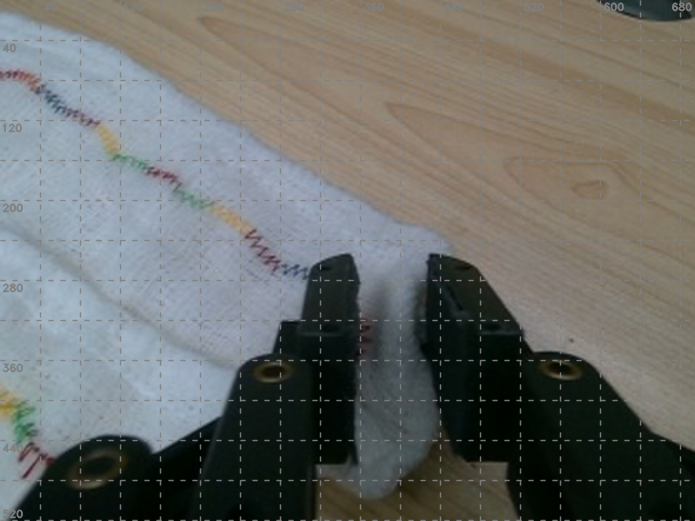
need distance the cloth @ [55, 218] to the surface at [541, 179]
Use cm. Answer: Roughly 12.4 cm in a straight line.
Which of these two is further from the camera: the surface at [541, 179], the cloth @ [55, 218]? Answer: The surface at [541, 179] is further.
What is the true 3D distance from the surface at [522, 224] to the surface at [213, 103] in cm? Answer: roughly 9.9 cm
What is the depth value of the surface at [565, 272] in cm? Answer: 11.8 cm, roughly.
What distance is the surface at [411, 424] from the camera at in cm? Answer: It's 8.5 cm away.
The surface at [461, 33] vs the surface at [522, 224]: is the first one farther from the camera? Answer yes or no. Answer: yes
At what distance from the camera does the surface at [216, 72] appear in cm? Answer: 15.2 cm, roughly.
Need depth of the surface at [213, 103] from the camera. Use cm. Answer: Approximately 14.7 cm.
